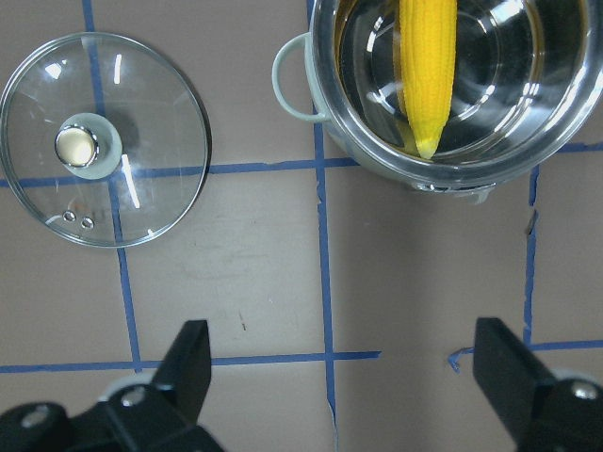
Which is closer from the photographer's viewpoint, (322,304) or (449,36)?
(449,36)

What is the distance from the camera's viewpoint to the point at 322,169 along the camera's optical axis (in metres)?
0.493

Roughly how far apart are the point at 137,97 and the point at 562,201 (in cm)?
49.2

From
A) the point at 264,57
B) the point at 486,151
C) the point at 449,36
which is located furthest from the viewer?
the point at 264,57

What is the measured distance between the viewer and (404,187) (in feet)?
1.623

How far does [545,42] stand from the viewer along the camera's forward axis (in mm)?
386

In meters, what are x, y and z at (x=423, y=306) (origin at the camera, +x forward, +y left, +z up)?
(0.509, -0.139, -0.092)

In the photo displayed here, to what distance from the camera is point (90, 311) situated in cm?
51.3

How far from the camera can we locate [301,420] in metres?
0.526

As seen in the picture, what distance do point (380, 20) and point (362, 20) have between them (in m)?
0.025

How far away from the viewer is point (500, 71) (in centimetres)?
43.4

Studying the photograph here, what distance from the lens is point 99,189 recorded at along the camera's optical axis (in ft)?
1.629

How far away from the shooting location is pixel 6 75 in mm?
480

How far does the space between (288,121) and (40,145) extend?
0.920 ft

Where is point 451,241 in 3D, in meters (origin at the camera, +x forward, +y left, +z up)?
(0.501, -0.169, -0.016)

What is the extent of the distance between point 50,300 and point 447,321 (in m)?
0.465

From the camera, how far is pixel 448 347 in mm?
514

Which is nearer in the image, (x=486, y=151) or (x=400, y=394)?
(x=486, y=151)

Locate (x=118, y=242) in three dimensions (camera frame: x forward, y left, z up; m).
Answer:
(0.503, 0.214, -0.017)

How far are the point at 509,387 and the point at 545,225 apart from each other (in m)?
0.442

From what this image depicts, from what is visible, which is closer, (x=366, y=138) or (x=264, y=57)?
(x=366, y=138)

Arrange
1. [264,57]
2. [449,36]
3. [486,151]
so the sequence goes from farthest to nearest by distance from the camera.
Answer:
[264,57], [486,151], [449,36]

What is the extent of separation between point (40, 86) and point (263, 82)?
0.807ft
